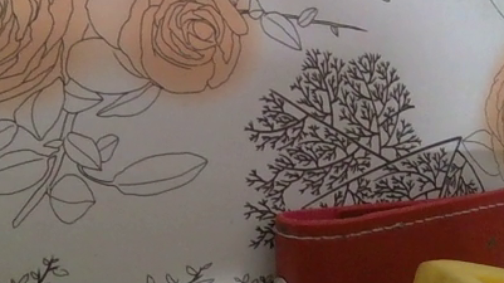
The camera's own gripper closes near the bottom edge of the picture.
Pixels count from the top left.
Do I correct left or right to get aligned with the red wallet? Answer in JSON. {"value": "right"}
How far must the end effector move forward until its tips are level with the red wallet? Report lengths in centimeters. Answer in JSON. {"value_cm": 0.7}
